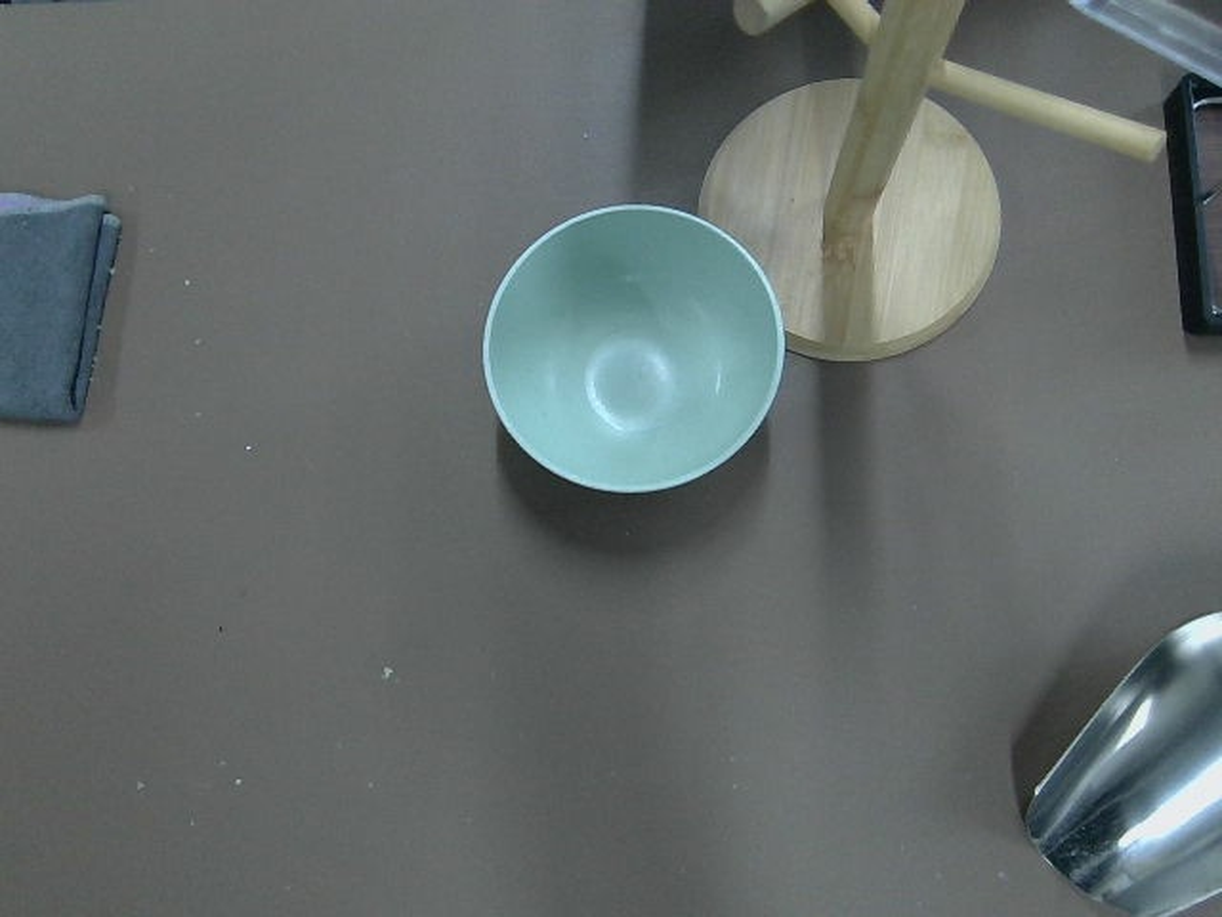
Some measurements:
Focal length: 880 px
Q1. What's the minimum gripper opening that fits around the green bowl at (629, 344) (millimetres)? Digits only.
A1. 135

Q2. Give the depth of the wooden stand at (898, 211) relative to the camera. In millimetres, please. Digits only.
A2. 446

